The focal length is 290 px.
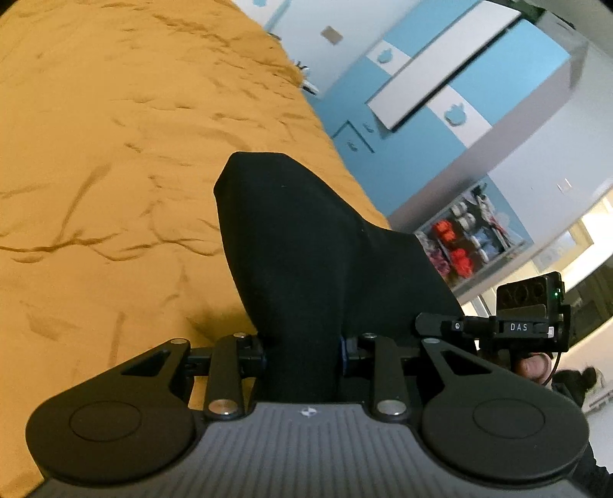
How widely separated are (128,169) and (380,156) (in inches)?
67.20

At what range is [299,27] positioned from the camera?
1539mm

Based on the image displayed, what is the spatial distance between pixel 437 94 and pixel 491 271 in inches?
46.68

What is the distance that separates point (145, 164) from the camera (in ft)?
0.973

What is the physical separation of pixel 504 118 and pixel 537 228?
0.774 metres

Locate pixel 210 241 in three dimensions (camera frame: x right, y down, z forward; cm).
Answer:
(-10.2, -1.4, 29.4)

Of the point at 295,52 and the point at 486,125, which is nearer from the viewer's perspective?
the point at 486,125

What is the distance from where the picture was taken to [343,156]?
198.1 centimetres

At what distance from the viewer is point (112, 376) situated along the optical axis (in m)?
0.063

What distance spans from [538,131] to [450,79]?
0.791 m

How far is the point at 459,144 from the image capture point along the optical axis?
1.365 m

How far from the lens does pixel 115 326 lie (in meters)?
0.182

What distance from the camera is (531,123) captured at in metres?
1.286

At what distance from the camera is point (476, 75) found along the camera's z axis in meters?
1.219

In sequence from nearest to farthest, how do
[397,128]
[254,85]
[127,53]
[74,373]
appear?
1. [74,373]
2. [127,53]
3. [254,85]
4. [397,128]

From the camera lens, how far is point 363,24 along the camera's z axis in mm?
1631

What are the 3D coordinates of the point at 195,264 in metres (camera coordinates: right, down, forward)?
(-0.107, 0.009, 0.263)

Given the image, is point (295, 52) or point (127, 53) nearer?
point (127, 53)

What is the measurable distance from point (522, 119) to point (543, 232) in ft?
2.451

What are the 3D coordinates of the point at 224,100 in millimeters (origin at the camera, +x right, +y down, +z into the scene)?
(-186, -351, 565)

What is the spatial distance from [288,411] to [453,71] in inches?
76.57

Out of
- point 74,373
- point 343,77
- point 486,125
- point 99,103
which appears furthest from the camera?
point 343,77
